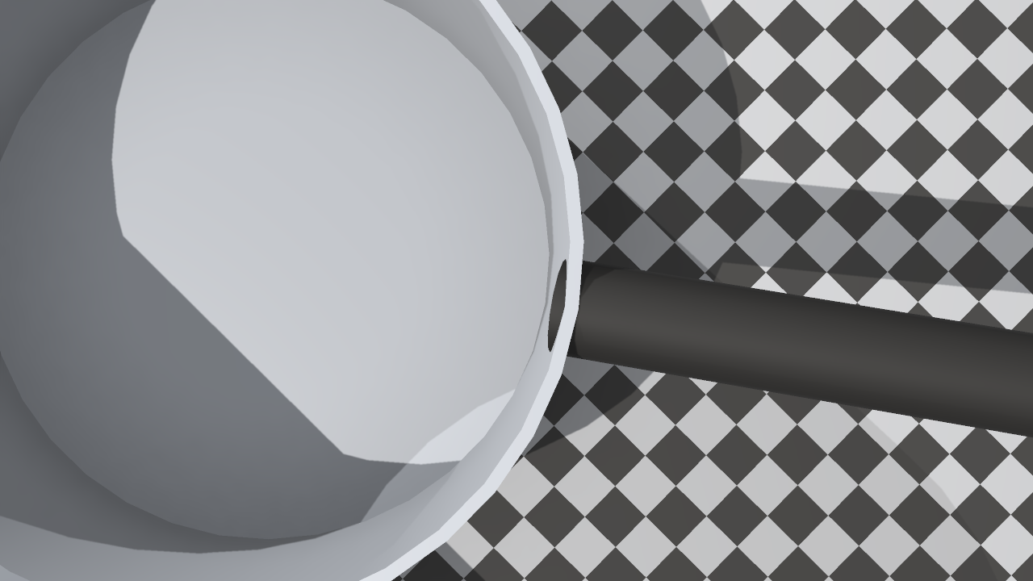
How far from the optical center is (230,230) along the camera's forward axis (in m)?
0.410

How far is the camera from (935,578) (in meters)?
0.413

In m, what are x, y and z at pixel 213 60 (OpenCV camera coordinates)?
(-0.085, -0.065, 0.410)

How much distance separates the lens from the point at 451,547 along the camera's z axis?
0.413m

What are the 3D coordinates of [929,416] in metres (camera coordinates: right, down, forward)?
(0.088, 0.027, 0.312)

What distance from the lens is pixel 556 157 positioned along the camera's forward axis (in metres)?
0.325

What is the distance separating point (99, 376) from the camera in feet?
1.344

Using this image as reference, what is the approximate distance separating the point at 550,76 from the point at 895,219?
106 mm

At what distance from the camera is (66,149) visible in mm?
410

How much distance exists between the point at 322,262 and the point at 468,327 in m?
0.045

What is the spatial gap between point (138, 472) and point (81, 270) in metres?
0.059

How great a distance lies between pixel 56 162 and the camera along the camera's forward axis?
1.345 feet

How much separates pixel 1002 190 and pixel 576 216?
15.7 cm

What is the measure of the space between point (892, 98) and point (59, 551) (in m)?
0.254

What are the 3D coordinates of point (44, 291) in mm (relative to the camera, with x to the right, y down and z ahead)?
(-133, 0, 410)

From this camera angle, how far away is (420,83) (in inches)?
16.14

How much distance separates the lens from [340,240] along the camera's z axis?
41.0 centimetres

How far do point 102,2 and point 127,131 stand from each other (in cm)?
3.7
